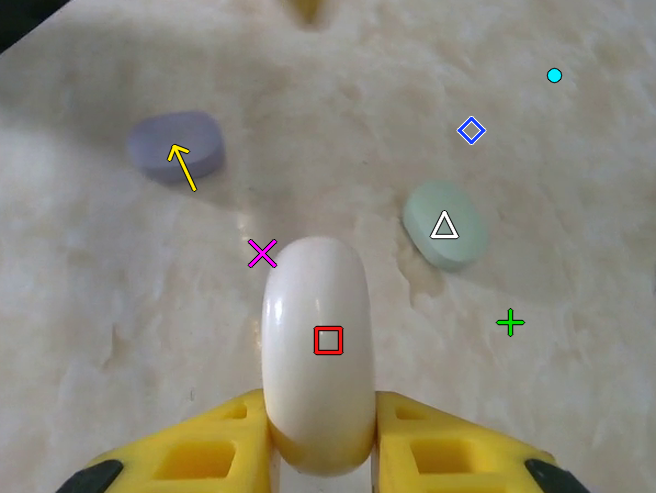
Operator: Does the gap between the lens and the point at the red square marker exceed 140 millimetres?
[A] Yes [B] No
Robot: B
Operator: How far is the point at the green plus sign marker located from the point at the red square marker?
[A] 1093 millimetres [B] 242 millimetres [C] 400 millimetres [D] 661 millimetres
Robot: B
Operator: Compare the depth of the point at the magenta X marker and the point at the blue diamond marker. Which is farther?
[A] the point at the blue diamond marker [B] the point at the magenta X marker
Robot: A
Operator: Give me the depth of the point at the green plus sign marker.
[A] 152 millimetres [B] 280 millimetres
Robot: B
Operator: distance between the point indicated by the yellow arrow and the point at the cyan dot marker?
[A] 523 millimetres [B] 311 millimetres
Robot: B
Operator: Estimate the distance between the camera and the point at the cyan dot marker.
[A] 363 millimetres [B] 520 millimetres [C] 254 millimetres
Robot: A
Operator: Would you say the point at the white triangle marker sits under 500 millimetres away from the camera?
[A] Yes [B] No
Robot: A
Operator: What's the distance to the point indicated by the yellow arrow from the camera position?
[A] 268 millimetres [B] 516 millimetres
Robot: A
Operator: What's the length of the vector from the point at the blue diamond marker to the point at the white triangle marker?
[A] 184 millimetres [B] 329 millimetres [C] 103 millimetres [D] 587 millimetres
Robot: C
